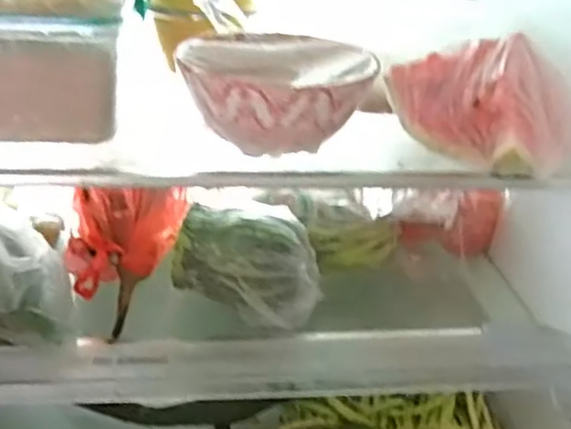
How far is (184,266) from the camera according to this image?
2.020 feet

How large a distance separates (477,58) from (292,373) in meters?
0.29

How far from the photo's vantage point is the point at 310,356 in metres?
0.55

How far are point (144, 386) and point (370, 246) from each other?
0.31 m

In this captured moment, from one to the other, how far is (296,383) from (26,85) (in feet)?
1.00

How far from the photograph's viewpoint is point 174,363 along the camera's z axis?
538 mm

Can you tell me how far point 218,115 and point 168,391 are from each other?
0.687ft

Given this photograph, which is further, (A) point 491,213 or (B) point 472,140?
(A) point 491,213

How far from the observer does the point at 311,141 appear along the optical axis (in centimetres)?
52.8

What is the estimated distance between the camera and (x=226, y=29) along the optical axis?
0.61 metres

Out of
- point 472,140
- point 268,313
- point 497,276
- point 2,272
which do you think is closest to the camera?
point 2,272

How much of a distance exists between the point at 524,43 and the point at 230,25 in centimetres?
25.5

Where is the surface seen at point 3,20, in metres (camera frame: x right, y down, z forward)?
(-0.207, -0.142, 0.477)

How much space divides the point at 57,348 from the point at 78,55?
23.5cm

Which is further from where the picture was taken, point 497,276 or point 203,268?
point 497,276

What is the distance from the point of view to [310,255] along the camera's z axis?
2.133 ft

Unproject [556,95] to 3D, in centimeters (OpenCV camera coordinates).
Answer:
(20.8, -9.2, 52.5)

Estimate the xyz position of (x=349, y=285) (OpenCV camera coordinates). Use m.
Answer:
(0.086, 0.097, 0.927)

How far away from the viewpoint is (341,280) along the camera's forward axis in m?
0.93

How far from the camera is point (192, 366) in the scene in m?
0.53

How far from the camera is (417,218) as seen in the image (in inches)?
28.77

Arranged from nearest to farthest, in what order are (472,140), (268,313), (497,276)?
(472,140) → (268,313) → (497,276)

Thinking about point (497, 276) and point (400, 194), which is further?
point (497, 276)
